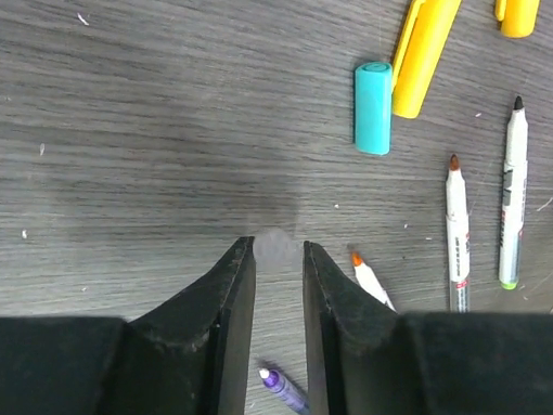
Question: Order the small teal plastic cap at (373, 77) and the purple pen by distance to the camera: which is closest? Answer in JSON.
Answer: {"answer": "small teal plastic cap"}

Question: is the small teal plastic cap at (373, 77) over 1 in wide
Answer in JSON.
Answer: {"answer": false}

